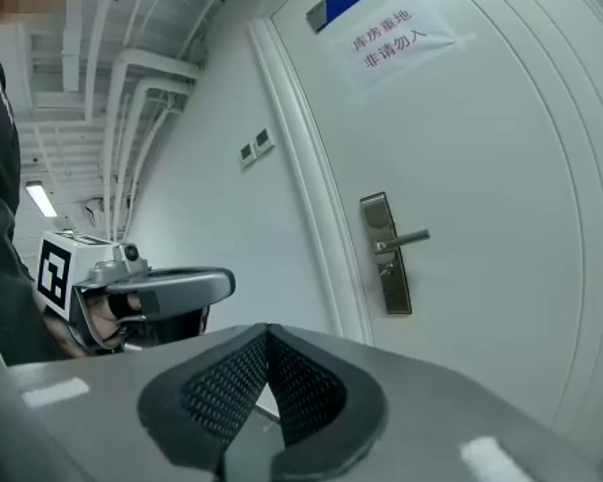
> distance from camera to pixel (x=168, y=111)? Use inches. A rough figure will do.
The depth is 43 inches.
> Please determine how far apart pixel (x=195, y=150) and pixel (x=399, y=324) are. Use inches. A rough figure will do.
Close to 53 inches.
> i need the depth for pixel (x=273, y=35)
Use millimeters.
Its depth is about 591 millimeters.
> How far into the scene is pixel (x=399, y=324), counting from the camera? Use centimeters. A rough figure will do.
The depth is 56 centimeters.
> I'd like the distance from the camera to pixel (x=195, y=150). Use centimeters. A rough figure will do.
It's 109 centimeters away.
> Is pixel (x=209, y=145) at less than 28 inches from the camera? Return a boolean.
False
